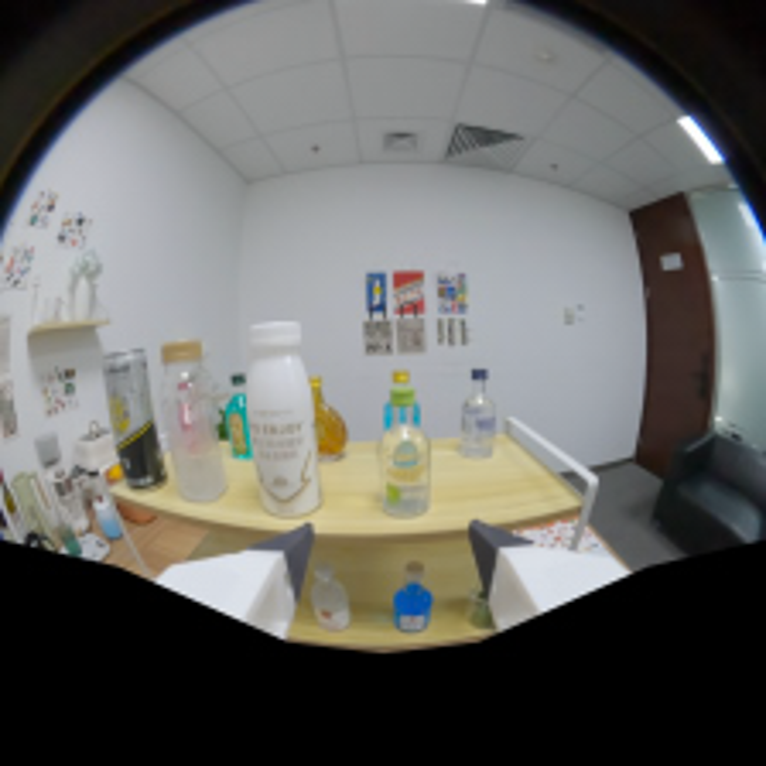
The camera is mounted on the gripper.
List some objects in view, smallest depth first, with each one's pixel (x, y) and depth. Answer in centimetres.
1. white plastic bottle: [278, 391]; 19.9 cm
2. small clear bottle: [405, 453]; 20.6 cm
3. clear bottle with gold cap: [189, 408]; 20.9 cm
4. small clear bottle: [412, 606]; 23.2 cm
5. small clear bottle: [329, 603]; 23.3 cm
6. small clear bottle: [477, 412]; 30.7 cm
7. small clear bottle: [237, 432]; 31.8 cm
8. clear bottle with gold cap: [329, 429]; 32.1 cm

